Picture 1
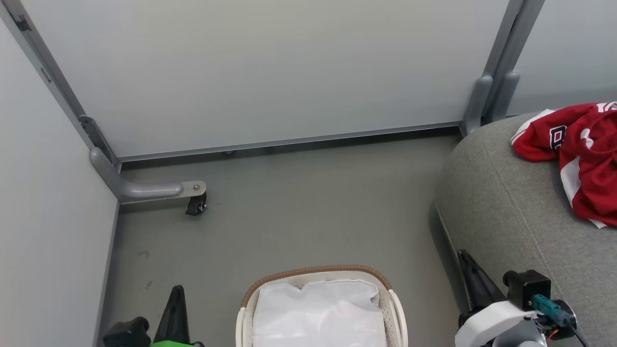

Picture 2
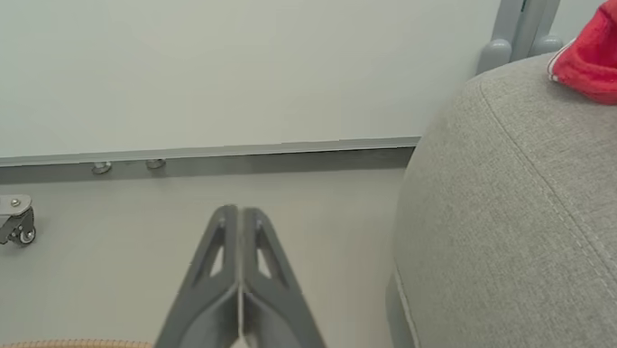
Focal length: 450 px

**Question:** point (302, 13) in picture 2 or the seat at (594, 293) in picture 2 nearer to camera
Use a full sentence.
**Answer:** Comparing how far point (302, 13) in picture 2 and the seat at (594, 293) in picture 2 are from the camera, the nearer is the seat at (594, 293) in picture 2.

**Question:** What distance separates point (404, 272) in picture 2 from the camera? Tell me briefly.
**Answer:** Point (404, 272) in picture 2 is at a depth of 473 mm.

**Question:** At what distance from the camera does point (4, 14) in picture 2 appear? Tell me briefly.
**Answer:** The depth of point (4, 14) in picture 2 is 574 mm.

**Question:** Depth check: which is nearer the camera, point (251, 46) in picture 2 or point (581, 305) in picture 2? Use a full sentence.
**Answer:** Of point (581, 305) in picture 2 and point (251, 46) in picture 2, the one nearer the lens is point (581, 305) in picture 2.

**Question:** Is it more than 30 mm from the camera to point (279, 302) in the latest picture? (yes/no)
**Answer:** Yes

